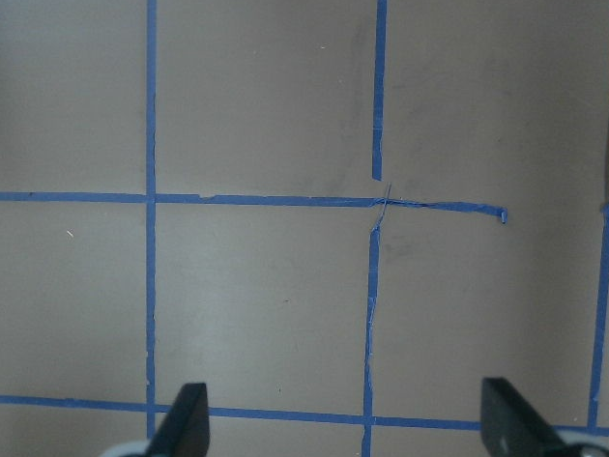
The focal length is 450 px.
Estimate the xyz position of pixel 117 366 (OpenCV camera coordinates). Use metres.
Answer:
(-0.213, 0.157, 0.511)

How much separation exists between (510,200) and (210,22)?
364 mm

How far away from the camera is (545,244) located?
463 millimetres

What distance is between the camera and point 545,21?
44.5 cm

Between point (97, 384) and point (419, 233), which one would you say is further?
point (97, 384)

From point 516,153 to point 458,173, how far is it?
6.1 cm

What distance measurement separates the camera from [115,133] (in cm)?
49.0

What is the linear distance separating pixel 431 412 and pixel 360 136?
1.007 feet

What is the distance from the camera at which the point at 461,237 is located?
18.46 inches

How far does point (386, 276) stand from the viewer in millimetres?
479

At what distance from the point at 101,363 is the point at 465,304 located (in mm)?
410

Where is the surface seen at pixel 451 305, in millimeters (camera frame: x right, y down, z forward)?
(157, 82, 475)

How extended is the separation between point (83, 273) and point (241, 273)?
18.0 cm

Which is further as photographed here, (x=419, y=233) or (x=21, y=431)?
(x=21, y=431)

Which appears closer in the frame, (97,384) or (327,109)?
(327,109)

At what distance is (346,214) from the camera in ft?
1.56

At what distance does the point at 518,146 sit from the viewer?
457 mm

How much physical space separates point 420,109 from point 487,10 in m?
0.12

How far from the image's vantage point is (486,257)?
0.47 meters

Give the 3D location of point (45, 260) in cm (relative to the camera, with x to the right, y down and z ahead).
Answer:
(-29.2, 3.6, 50.8)

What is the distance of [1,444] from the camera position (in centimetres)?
53.1
